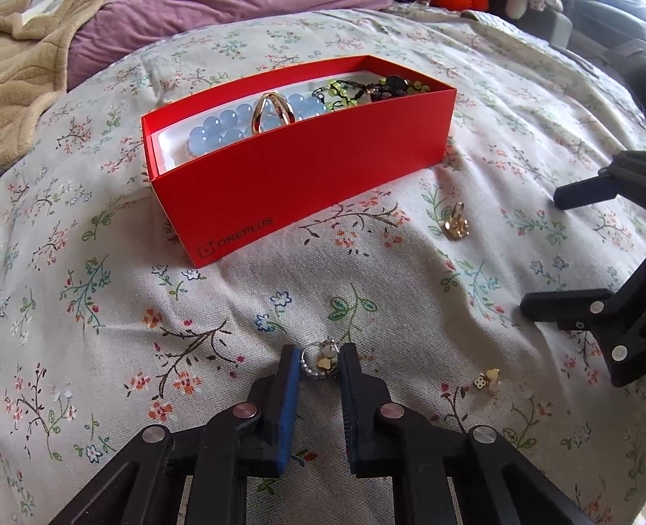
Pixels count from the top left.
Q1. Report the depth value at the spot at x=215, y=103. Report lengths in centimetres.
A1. 16.5

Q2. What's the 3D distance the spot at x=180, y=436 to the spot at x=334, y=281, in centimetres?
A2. 9.4

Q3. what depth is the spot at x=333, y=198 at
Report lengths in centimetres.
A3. 16.2

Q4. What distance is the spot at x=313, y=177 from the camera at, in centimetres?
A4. 14.3

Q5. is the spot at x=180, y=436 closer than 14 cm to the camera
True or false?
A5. true

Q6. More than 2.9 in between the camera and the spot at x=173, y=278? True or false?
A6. true

